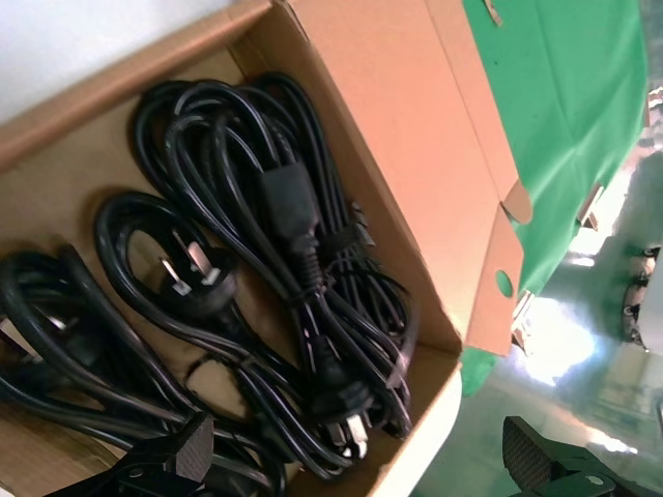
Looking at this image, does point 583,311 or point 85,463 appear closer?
point 85,463

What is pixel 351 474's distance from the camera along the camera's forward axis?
23.8cm

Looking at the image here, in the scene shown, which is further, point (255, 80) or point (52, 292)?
point (255, 80)

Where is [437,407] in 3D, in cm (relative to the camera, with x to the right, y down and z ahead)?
(7.0, 10.6, 27.4)

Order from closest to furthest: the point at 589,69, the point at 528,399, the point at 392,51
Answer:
the point at 392,51, the point at 589,69, the point at 528,399

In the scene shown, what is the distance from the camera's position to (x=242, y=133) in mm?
193

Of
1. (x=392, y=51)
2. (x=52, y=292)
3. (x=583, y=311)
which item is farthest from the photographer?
(x=583, y=311)

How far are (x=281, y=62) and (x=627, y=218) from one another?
318.6 cm

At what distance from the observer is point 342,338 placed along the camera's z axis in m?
0.208

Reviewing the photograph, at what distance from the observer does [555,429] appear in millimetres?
2394

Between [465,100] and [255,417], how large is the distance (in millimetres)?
302

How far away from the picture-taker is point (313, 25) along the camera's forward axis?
0.195 m

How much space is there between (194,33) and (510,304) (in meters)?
0.310

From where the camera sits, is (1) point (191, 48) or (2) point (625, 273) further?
(2) point (625, 273)

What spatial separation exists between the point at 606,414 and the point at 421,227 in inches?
133.42

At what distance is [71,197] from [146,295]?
0.059 meters

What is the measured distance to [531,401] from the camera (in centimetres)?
219.5

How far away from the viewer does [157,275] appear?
205mm

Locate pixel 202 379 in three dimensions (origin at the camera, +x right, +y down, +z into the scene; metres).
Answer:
(-0.073, 0.071, 0.225)

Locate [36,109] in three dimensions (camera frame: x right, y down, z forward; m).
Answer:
(-0.096, -0.046, 0.130)

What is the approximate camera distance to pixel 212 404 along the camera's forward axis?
0.229 meters

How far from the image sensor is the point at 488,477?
2021 millimetres

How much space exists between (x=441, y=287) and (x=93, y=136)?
214 mm
